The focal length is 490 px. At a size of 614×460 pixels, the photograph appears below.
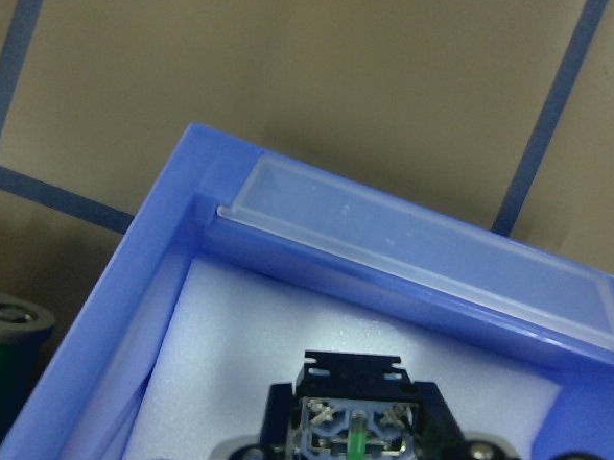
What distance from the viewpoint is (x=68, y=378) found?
11.5 cm

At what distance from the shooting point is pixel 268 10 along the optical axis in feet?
0.721

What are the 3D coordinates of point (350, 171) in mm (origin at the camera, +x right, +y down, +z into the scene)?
(20, -28, 229)

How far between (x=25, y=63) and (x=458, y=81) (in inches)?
7.69

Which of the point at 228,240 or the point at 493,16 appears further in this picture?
the point at 493,16

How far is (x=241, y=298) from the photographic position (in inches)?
7.94

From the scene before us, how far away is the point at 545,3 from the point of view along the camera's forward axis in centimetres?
22.7

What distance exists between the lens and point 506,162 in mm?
233

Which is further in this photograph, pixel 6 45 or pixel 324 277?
pixel 6 45

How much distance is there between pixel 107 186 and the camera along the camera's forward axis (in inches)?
8.77

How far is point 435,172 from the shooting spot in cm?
23.2

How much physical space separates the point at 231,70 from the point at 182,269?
0.096 meters

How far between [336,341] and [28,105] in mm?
171

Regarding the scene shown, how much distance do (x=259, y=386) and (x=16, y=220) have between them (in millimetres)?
133

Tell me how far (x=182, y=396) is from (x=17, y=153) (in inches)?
5.14

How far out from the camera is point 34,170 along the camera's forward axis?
220 mm

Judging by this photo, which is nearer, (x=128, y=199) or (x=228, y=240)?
(x=228, y=240)

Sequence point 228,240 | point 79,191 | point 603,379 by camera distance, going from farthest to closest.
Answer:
1. point 79,191
2. point 603,379
3. point 228,240

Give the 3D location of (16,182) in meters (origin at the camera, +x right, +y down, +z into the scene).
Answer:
(-0.131, -0.022, 0.220)

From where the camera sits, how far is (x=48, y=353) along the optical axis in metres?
0.194

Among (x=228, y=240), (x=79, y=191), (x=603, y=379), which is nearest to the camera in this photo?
(x=228, y=240)

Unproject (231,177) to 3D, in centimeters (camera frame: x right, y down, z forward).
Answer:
(-2.6, -1.8, 16.5)

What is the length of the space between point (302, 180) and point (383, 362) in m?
0.069
